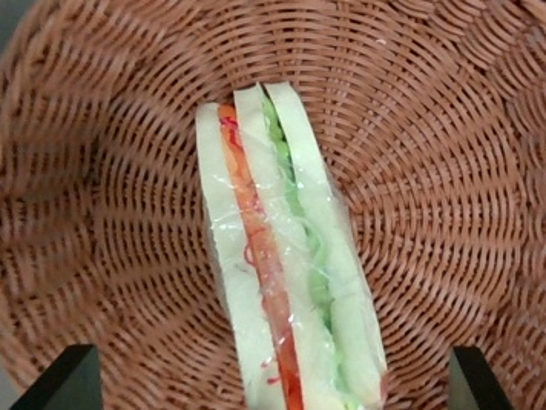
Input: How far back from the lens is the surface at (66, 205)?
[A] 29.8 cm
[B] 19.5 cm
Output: A
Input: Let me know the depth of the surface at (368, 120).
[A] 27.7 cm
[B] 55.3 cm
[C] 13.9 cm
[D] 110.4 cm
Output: A
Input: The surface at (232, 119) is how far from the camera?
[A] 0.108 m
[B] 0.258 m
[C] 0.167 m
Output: B
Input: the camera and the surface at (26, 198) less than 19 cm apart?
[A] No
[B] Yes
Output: A
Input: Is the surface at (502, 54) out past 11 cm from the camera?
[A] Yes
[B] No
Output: A
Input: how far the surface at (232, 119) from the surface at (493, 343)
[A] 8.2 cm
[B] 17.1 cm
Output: B
